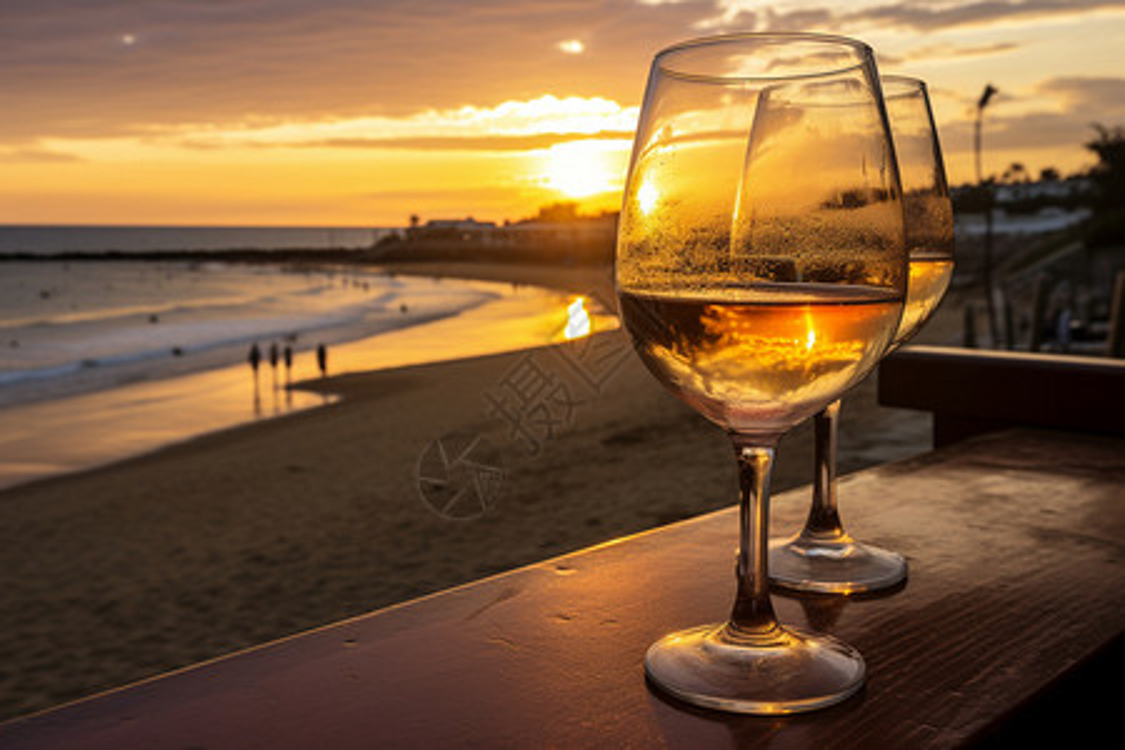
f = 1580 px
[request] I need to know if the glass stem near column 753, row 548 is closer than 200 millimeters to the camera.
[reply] nope
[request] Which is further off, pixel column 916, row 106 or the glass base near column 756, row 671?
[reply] pixel column 916, row 106
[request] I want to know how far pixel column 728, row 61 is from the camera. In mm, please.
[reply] 486 millimeters
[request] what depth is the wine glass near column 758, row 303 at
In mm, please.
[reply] 456 millimeters
